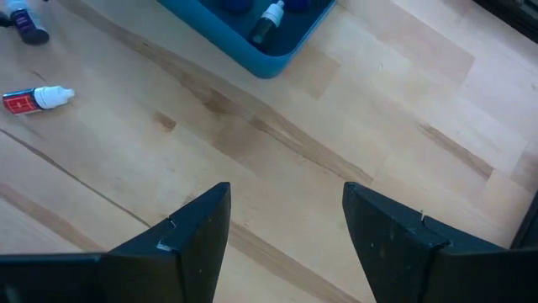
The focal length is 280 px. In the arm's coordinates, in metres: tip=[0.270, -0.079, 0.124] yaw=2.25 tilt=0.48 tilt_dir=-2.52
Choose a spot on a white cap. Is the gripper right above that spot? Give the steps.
White cap: at (53, 96)
Where the gripper would land: (276, 189)
Error right in the picture ≈ -0.183 m
Error up in the picture ≈ 0.074 m
Picture right, in the arm's axes = (cos(yaw), sin(yaw)) = (cos(2.25), sin(2.25)) = (-0.628, 0.778)
Picture up, in the arm's axes = (-sin(yaw), cos(yaw)) = (-0.778, -0.628)
Move = error right × picture right + error up × picture up = -0.183 × (-0.628, 0.778) + 0.074 × (-0.778, -0.628) = (0.057, -0.189) m
Goal = tip + move = (0.270, -0.079) + (0.057, -0.189) = (0.327, -0.268) m
Length of the move = √(0.057² + (-0.189)²) = 0.197 m
Lined up (within 0.02 m)? 0.197 ≥ 0.02, so no
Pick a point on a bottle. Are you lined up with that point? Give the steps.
Bottle: at (32, 100)
Where the gripper would land: (276, 189)
Error right in the picture ≈ -0.197 m
Error up in the picture ≈ 0.070 m
Picture right, in the arm's axes = (cos(yaw), sin(yaw)) = (cos(2.25), sin(2.25)) = (-0.628, 0.778)
Picture up, in the arm's axes = (-sin(yaw), cos(yaw)) = (-0.778, -0.628)
Move = error right × picture right + error up × picture up = -0.197 × (-0.628, 0.778) + 0.070 × (-0.778, -0.628) = (0.069, -0.197) m
Goal = tip + move = (0.270, -0.079) + (0.069, -0.197) = (0.339, -0.276) m
Length of the move = √(0.069² + (-0.197)²) = 0.209 m
Lined up (within 0.02 m)? 0.209 ≥ 0.02, so no
